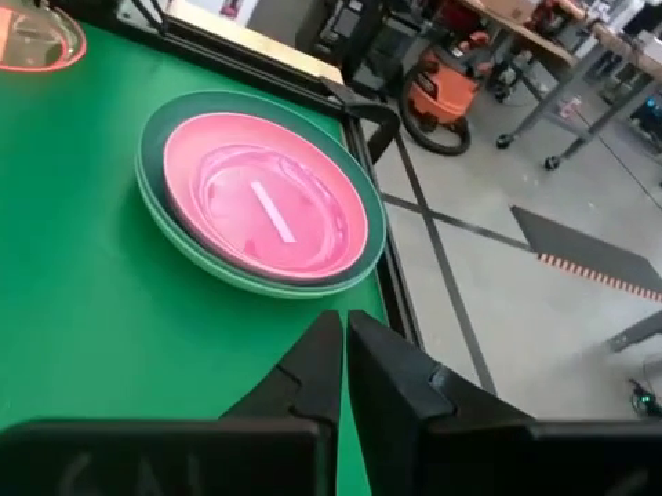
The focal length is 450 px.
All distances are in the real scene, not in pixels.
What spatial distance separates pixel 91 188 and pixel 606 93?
214.98 inches

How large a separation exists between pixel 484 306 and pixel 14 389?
82.22 inches

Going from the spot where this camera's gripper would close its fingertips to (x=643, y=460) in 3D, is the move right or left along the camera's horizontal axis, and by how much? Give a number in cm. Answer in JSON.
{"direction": "right", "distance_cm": 2.3}

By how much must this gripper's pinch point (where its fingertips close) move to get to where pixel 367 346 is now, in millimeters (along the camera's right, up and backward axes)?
(5, 1, 24)

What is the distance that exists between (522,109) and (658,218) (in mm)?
1640

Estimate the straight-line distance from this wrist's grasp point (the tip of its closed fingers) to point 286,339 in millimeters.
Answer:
268

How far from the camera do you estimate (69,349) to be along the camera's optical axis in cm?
27.6

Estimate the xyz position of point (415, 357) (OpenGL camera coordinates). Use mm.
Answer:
(15, -19, -80)

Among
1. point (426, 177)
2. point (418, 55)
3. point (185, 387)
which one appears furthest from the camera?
point (418, 55)

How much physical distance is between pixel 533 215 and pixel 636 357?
1.031 m

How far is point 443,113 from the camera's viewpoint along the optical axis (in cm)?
309.3

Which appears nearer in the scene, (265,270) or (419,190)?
(265,270)

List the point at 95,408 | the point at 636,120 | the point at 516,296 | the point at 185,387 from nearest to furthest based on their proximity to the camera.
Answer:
the point at 95,408, the point at 185,387, the point at 516,296, the point at 636,120

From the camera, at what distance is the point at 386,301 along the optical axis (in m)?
0.456

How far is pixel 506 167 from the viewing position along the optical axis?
3.428 meters

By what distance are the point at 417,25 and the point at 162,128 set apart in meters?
2.888

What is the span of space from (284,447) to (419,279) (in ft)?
6.638

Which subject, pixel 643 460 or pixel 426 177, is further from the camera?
pixel 426 177

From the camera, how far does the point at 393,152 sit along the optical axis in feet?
8.950

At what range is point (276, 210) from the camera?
1.381ft

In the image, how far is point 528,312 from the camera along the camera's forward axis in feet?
7.465

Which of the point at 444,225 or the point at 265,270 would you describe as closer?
the point at 265,270

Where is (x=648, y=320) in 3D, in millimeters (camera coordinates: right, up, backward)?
(1604, -367, -2382)

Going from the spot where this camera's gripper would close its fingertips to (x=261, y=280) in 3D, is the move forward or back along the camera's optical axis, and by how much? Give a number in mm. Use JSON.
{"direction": "forward", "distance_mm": 233}

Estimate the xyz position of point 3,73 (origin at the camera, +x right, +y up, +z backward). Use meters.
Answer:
(-0.308, 0.165, -0.397)

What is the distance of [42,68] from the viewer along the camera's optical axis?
415 mm

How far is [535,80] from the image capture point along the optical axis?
12.745 ft
